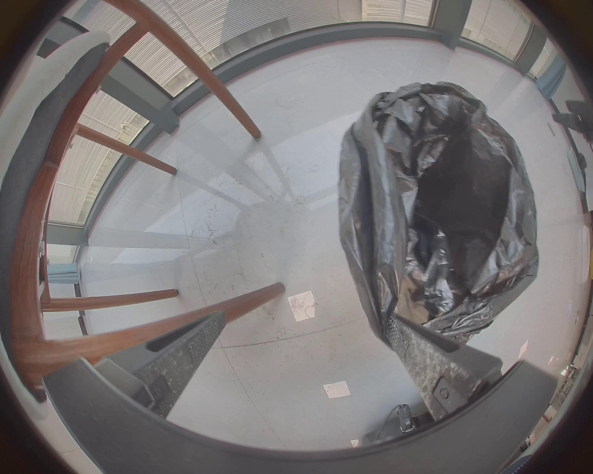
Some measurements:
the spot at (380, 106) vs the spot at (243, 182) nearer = The spot at (380, 106)
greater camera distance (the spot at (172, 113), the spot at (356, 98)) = The spot at (172, 113)
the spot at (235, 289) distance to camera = 39.5 cm
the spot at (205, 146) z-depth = 45.8 cm
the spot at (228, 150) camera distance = 43.3 cm
